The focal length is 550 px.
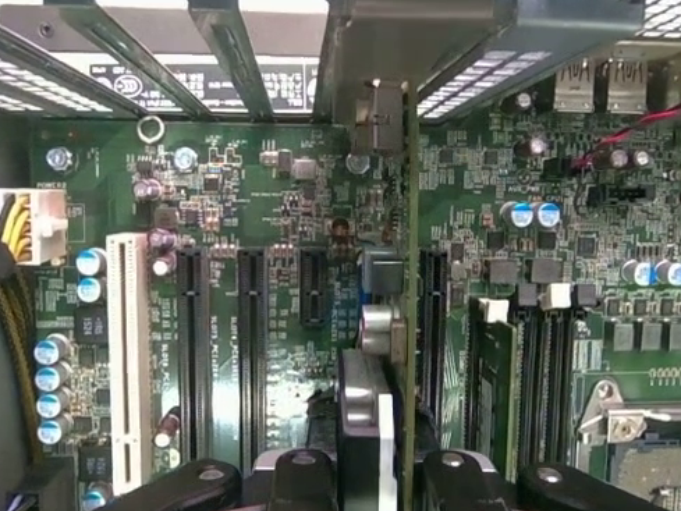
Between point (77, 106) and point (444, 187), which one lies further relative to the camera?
point (444, 187)

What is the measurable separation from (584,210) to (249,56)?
5.47 inches

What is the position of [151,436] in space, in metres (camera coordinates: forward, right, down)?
(0.188, -0.065, 0.062)

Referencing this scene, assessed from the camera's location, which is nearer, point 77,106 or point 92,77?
point 92,77

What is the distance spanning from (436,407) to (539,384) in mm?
40

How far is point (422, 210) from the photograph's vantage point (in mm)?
191

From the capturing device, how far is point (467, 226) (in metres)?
0.193

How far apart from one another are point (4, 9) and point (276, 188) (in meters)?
0.110

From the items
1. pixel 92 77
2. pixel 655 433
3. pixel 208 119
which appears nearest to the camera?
pixel 92 77

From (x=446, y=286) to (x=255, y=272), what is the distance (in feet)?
0.210

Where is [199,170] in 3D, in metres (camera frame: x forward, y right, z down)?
(0.184, -0.047, -0.029)

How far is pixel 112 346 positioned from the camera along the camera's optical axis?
176mm

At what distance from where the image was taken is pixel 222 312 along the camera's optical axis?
0.189 m

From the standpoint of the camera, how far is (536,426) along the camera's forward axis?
19.9 cm

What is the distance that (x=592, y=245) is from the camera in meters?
0.196

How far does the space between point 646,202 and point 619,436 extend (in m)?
0.084

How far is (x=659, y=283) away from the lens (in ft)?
0.654

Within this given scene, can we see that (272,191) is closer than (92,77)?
No

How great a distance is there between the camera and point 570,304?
0.589ft

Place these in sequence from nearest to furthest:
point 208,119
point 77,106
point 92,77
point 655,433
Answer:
1. point 92,77
2. point 77,106
3. point 208,119
4. point 655,433

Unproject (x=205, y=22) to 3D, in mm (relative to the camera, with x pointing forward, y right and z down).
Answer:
(86, -21, -37)

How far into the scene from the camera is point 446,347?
19.7cm

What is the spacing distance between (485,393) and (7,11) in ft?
0.547
